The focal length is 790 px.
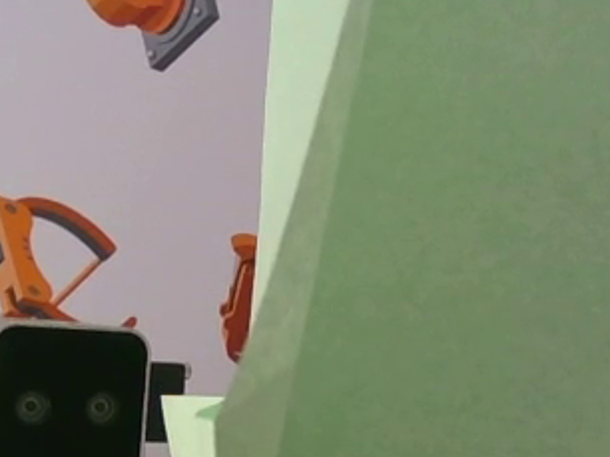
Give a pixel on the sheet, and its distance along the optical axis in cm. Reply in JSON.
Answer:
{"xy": [587, 250], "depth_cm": 10.7}

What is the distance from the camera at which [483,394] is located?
0.104 meters

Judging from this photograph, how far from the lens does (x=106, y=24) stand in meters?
0.698

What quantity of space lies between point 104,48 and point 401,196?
641mm

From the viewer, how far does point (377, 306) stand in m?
0.102

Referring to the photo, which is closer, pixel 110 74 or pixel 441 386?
pixel 441 386

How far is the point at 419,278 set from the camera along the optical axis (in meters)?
0.103

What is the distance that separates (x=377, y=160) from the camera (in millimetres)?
102

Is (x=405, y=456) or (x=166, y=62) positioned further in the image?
(x=166, y=62)

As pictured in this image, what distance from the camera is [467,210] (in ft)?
0.340

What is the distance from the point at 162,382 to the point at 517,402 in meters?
0.126

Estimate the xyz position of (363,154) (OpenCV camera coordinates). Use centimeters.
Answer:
(0.7, -0.9, 10.2)

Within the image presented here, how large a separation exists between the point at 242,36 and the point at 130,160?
0.504 ft

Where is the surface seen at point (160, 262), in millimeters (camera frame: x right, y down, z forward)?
(-130, 31, 699)

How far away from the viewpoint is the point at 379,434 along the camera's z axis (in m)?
0.103

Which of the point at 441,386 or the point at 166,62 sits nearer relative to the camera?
the point at 441,386

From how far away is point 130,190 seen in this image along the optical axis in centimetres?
69.6

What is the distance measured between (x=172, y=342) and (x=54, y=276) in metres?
0.119
